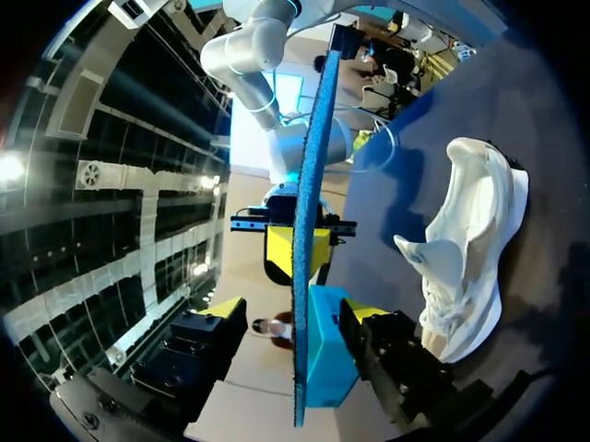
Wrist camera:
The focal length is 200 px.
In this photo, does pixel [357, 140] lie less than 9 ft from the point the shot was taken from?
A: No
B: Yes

B: Yes

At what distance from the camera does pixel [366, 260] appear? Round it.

2 ft

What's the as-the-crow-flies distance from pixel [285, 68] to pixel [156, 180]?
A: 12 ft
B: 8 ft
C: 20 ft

A: 12 ft

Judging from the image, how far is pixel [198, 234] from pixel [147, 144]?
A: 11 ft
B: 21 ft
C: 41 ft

A: 11 ft

